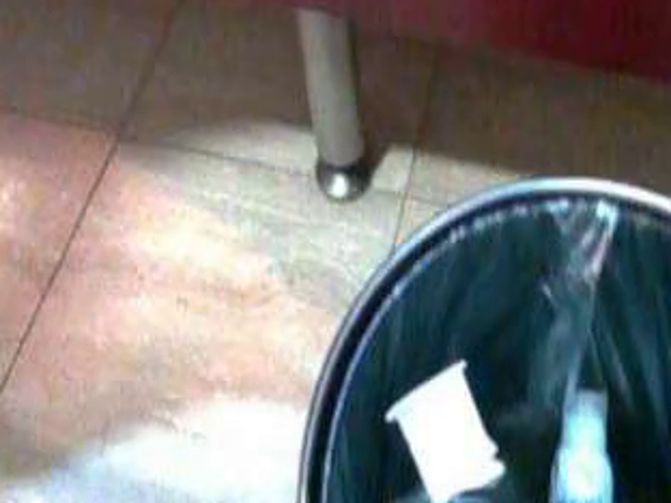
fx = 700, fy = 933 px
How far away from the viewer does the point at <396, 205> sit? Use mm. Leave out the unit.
681
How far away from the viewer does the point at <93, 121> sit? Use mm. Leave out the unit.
777
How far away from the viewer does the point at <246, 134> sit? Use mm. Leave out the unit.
743
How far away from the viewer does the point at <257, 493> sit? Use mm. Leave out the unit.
578
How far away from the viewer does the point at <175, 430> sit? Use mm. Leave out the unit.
612
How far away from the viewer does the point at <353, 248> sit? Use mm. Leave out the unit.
668
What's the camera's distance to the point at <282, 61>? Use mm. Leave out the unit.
780
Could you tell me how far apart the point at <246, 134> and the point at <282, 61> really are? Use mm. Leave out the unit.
82
